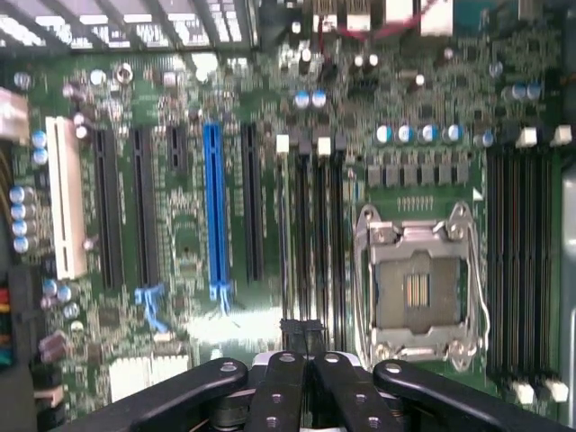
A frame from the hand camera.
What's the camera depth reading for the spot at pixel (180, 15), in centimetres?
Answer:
16.3cm.
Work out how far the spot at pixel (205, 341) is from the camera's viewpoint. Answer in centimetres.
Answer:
21.1cm.
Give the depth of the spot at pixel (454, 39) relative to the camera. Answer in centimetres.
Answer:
20.6cm.
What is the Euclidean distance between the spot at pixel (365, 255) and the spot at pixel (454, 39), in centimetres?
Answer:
13.7cm.
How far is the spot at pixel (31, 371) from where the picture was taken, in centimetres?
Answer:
20.5cm.
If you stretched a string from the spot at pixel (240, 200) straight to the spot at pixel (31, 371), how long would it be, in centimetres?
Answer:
15.8cm.
